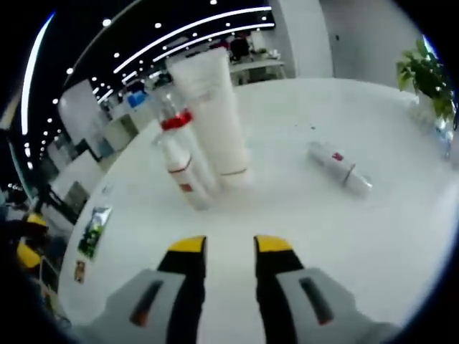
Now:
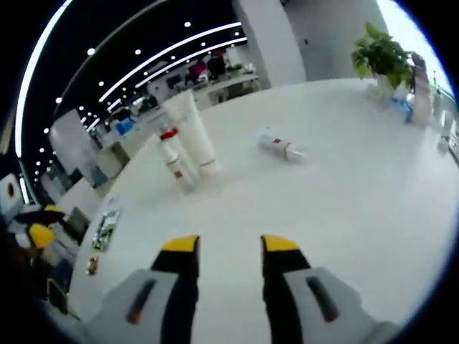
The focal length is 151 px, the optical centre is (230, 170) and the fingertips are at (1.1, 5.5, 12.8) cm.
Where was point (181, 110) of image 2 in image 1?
[202, 81]
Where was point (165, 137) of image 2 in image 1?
[170, 126]
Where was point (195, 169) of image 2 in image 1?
[215, 179]
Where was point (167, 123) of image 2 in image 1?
[175, 103]
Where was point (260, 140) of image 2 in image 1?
[311, 149]
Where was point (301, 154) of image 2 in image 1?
[369, 185]
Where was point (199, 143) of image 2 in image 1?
[228, 139]
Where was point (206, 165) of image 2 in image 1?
[233, 174]
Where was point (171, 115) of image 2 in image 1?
[183, 88]
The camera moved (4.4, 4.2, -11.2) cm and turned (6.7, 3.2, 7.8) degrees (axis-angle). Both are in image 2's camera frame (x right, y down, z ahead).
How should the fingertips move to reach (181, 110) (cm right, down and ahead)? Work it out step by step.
Same point in image 1: (202, 81)
Lens distortion: too large to triangulate
Depth ≈ 24.8 cm
Right of the camera ≈ -8.9 cm
Down from the camera ≈ -11.0 cm
From the fingertips = (right, down, depth) − fingertips = (-8.9, -11.0, 24.8) − (1.1, 5.5, 12.8) = (-10.0, -16.5, 12.0) cm
Would closing now pinch that exact spot? no
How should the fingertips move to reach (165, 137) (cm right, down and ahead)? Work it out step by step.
Same point in image 1: (170, 126)
Lens distortion: small
Corrected for the turn = (170, 126) rotated by (-6.7, -3.2, -7.8) degrees = (157, 153)
Parallax in y = 153 − 137 = 16 px
Pixels from centre = 153 − 170 = -17 px
Depth = (focal length × move down − pixels from centre × move ahead) ÷ parallax = (151 × 4.2 − (-17) × (-11.2)) ÷ 16 = (634.2 − 190.4) ÷ 16 = 443.8 ÷ 16 = 27.7 cm
Right of the camera ≈ -13.1 cm
Down from the camera ≈ -6.6 cm
From the fingertips = (right, down, depth) − fingertips = (-13.1, -6.6, 27.7) − (1.1, 5.5, 12.8) = (-14.2, -12.1, 14.9) cm
Would closing now pinch that exact spot? no
